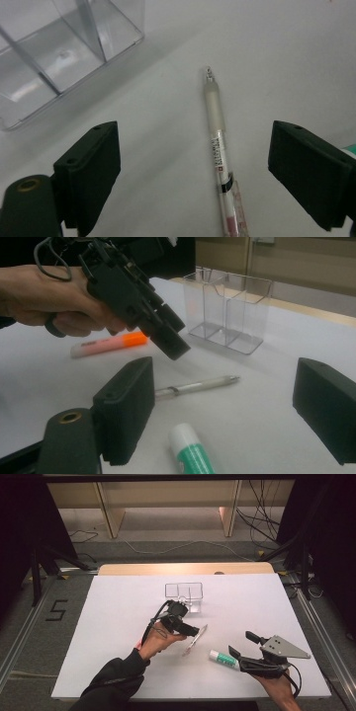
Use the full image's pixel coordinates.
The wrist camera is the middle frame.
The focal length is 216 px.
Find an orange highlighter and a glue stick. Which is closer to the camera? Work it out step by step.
Orange highlighter: at (111, 345), depth ≈ 35.1 cm
Glue stick: at (193, 455), depth ≈ 17.9 cm
Comparison: 17.9 < 35.1
Closer to the camera: glue stick
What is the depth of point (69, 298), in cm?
20.0
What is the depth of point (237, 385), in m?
0.283
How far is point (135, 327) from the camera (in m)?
0.195
